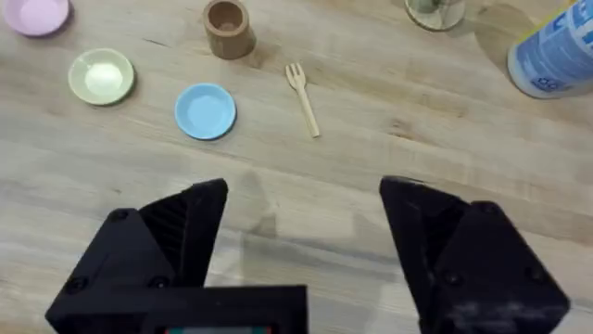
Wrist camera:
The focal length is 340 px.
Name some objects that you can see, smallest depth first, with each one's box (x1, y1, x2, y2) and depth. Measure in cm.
wooden cup: [203, 0, 256, 59], 42.8 cm
light green plate: [69, 48, 135, 105], 45.0 cm
blue plate: [175, 84, 236, 140], 45.6 cm
wooden fork: [285, 63, 321, 137], 48.4 cm

